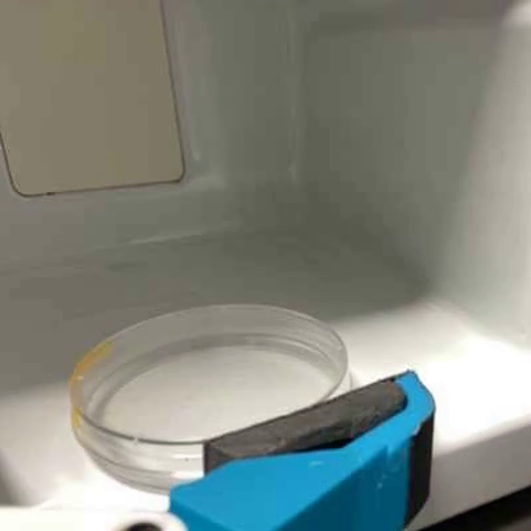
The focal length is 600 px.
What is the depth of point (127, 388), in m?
0.23
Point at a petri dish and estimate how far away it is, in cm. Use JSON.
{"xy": [187, 376], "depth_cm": 23.6}
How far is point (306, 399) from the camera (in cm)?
21.8
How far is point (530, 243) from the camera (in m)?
0.23
